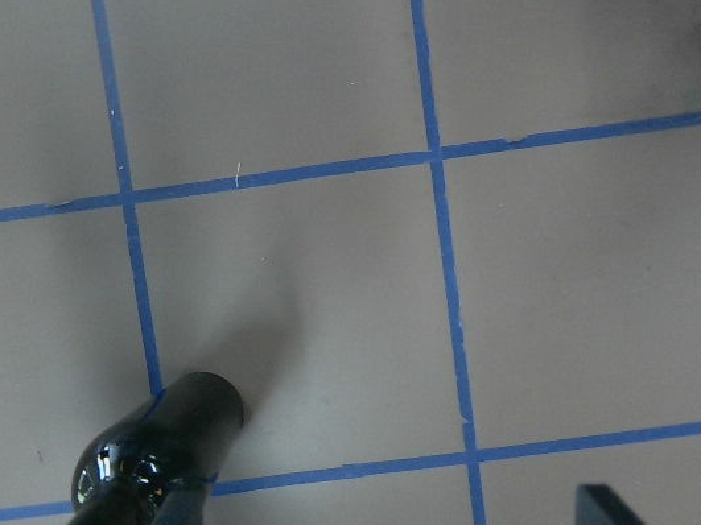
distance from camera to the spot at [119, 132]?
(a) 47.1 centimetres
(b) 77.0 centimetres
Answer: a
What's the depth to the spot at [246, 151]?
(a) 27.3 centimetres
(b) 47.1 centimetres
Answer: b
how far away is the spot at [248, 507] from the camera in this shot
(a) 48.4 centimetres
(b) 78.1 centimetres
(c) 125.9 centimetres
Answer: a
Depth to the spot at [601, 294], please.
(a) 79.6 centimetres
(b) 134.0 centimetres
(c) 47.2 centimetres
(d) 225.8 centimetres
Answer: c
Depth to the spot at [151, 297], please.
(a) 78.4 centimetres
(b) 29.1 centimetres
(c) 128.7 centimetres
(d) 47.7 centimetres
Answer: d
